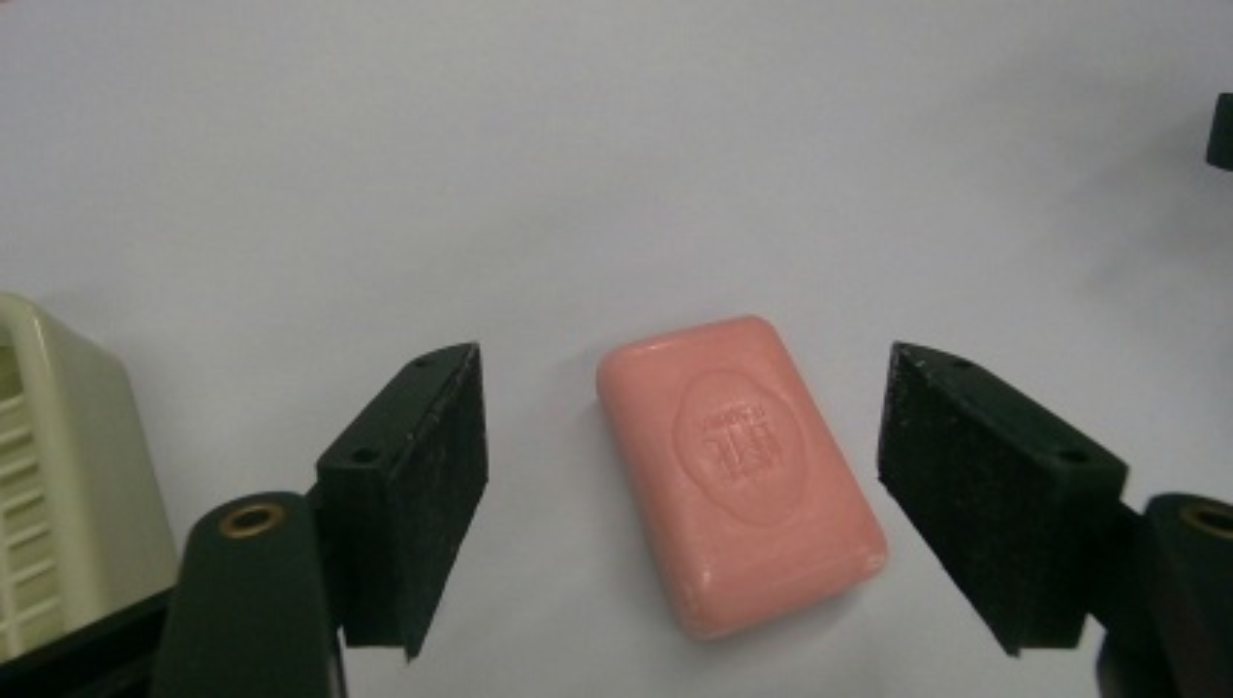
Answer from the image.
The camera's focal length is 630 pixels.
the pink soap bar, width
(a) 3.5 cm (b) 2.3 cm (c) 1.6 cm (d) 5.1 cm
(d) 5.1 cm
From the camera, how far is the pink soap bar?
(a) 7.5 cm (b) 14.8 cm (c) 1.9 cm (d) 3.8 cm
(b) 14.8 cm
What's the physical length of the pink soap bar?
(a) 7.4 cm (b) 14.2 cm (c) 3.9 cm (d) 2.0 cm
(a) 7.4 cm
